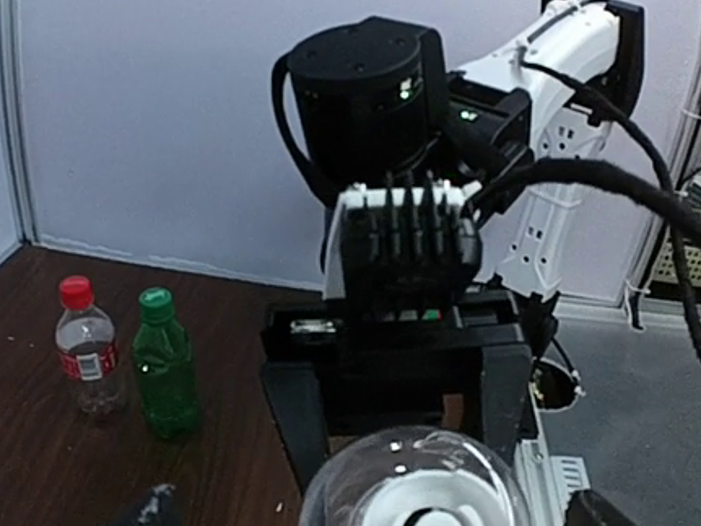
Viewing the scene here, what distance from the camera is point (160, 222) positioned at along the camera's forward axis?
81.9cm

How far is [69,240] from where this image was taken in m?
0.854

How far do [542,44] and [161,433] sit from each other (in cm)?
49.2

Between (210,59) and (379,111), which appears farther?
(210,59)

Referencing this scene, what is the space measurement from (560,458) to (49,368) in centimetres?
59.1

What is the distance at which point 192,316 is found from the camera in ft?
2.296

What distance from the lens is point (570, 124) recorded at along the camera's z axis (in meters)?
0.467

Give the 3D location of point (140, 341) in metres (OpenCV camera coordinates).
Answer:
(-0.191, 0.072, 0.471)

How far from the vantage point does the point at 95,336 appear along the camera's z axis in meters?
0.482

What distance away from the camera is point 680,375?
2.191ft

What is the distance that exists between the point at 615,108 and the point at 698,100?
0.316 meters

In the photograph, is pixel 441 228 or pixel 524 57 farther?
pixel 524 57

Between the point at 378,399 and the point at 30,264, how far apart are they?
0.745 metres

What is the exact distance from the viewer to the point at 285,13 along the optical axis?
650mm

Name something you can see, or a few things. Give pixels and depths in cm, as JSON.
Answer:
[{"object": "green bottle", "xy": [166, 365], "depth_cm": 47.6}, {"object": "red-capped bottle", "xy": [88, 347], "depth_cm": 47.7}]

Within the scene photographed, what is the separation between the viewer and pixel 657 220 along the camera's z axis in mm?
717

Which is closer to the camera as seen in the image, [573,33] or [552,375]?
[573,33]

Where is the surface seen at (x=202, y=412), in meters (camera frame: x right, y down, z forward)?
(-0.159, 0.161, 0.559)
